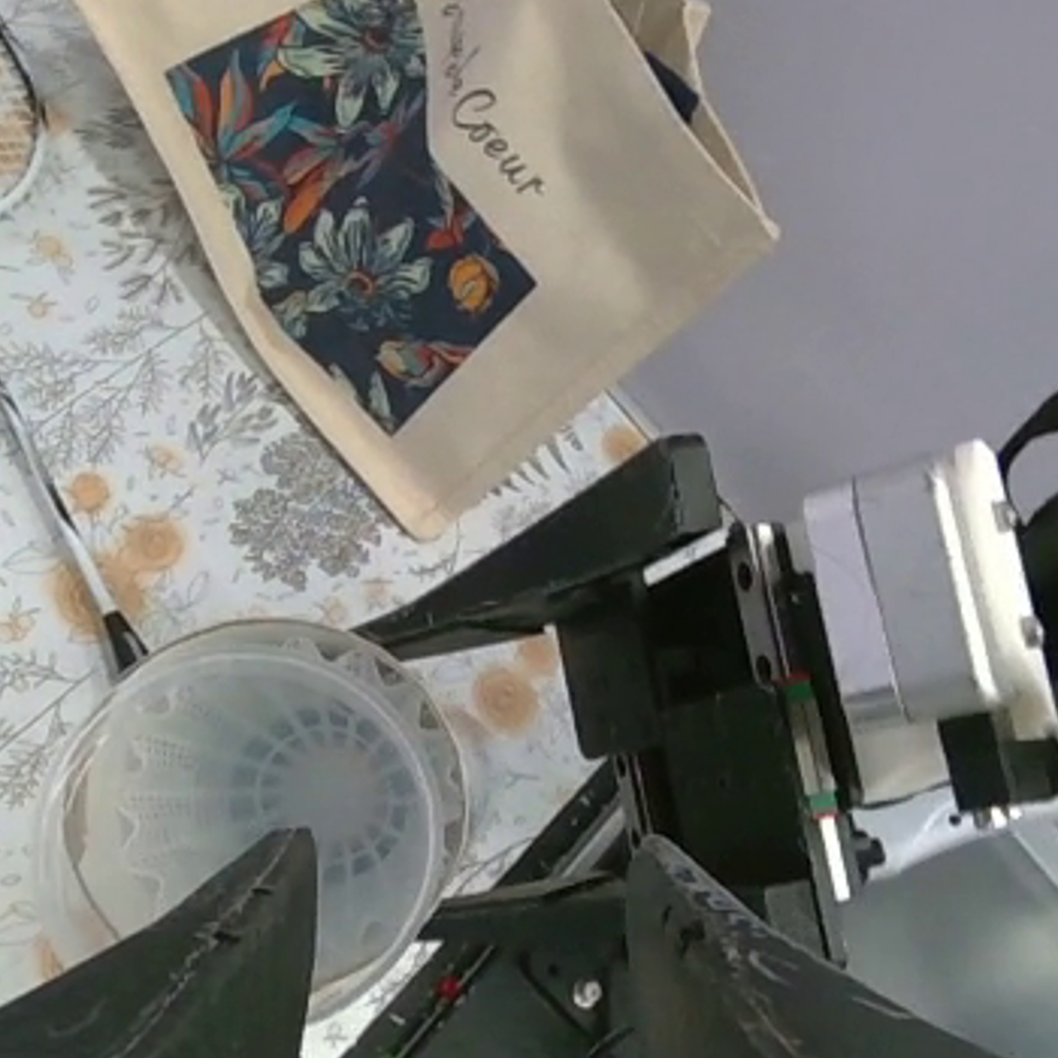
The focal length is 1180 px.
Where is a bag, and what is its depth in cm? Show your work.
Position in the image: (460, 210)
Edge pixels: (214, 274), (703, 27)
Span in the image = sqrt((703 - 214)^2 + (274 - 27)^2) = 548 px
Real span: about 27.6 cm
Distance from the camera = focal length * real span / span in the image = 1180 * 27.6 / 548 = 59.4 cm
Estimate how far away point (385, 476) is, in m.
0.654
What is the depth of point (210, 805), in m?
0.206
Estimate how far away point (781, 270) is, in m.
0.722
